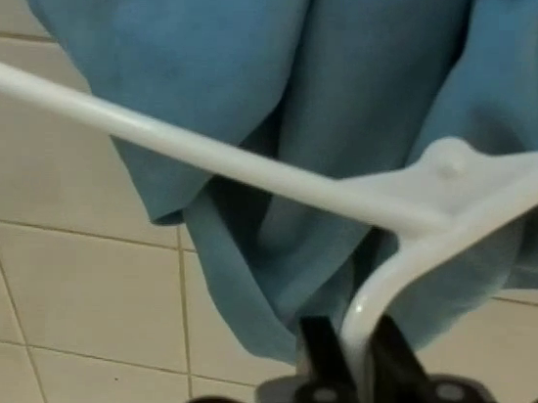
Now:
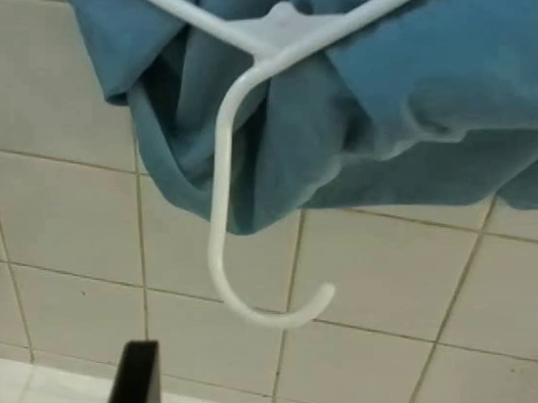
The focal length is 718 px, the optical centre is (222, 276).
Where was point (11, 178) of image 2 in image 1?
[26, 253]
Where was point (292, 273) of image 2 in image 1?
hidden
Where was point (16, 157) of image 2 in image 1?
[31, 231]
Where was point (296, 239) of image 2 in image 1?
hidden
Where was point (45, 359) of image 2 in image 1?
out of view
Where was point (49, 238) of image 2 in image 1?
[74, 319]
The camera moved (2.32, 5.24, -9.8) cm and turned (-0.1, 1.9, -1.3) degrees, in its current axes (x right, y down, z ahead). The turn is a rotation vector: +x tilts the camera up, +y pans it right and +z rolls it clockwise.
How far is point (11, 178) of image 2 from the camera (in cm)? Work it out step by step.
Match in image 1: (26, 253)
Lens distortion: small
Corrected for the turn = (26, 253) rotated by (0.1, -1.9, 1.3) degrees = (1, 247)
Parallax in y = 247 - 178 = 69 px
Pixels from centre = 247 - 276 = -29 px
Depth = (focal length * move down - pixels from centre * move ahead) / parallax = (718 * 5.24 - (-29) * (-9.8)) / 69 = (3762.32 - 284.2) / 69 = 3478.12 / 69 = 50.4 cm
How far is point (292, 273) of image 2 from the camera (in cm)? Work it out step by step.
Match in image 1: hidden, so can't triangulate
Depth ~ 51.3 cm
